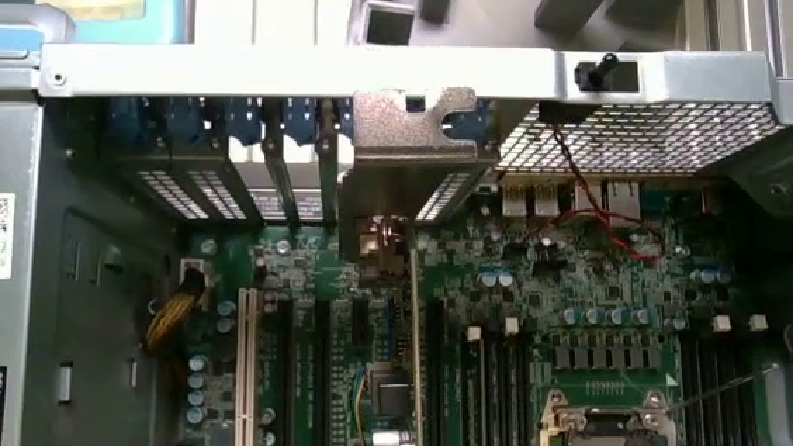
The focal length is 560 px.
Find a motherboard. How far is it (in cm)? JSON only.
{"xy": [582, 345], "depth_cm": 30.7}
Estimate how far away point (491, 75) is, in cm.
16.7
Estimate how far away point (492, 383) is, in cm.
30.1
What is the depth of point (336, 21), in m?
0.354
